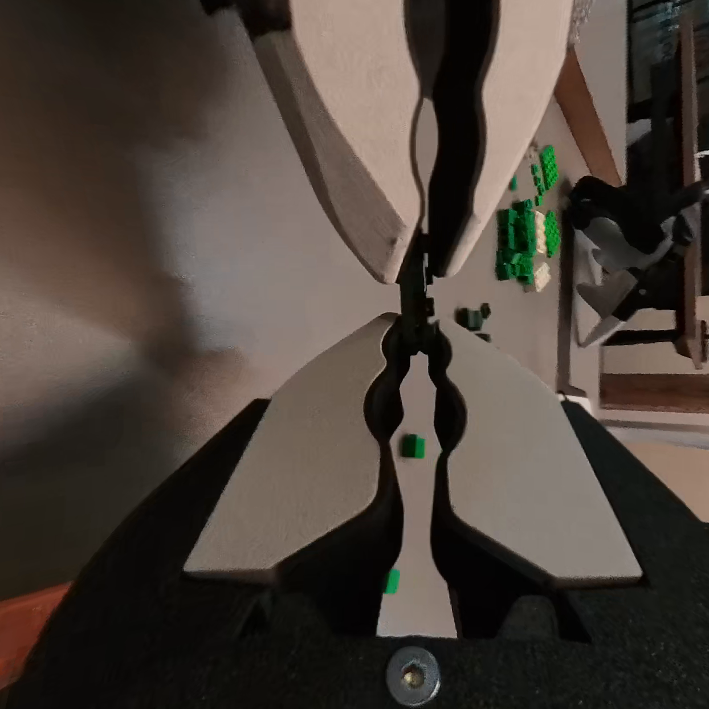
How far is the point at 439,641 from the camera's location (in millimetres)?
51

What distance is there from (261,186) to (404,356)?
0.264 ft

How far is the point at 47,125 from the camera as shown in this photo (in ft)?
0.38

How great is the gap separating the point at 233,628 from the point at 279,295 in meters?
0.12

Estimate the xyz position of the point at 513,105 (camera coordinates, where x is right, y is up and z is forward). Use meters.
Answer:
(0.035, 0.054, 0.096)

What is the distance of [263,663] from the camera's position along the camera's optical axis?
0.169ft

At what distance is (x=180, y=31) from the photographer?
0.14 metres

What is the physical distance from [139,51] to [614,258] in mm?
463

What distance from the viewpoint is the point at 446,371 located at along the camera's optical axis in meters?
0.10

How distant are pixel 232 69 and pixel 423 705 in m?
0.17

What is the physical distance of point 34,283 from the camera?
0.372 feet

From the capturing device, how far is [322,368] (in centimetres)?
10.6

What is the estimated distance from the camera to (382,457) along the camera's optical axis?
0.08 m

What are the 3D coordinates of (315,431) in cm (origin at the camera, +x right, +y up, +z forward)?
(-0.7, -1.5, 8.8)

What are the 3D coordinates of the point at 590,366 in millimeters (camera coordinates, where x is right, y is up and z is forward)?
(288, -15, 523)

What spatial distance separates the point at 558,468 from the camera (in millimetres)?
75

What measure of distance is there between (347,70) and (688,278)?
1.72 metres
